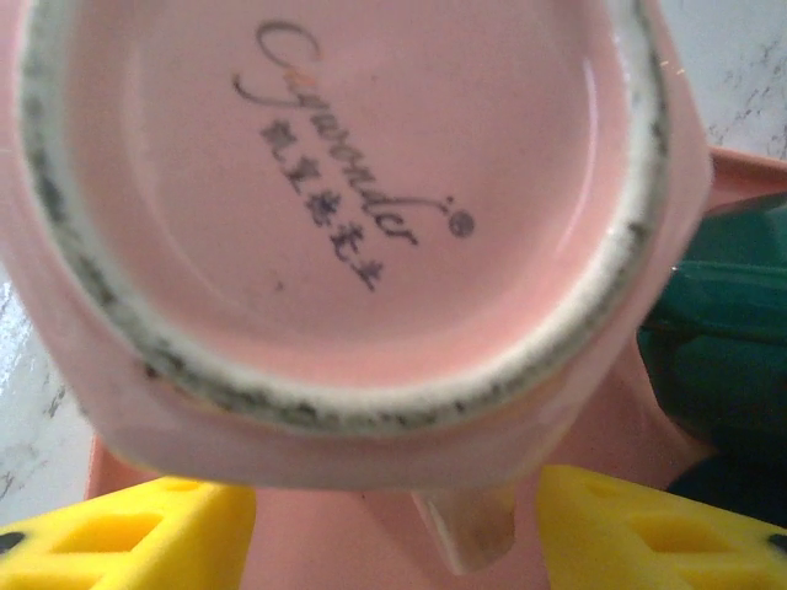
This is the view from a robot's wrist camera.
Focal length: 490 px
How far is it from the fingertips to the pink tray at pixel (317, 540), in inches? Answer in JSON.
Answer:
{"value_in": 2.6}
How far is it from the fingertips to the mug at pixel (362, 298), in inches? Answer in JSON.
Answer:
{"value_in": 2.6}
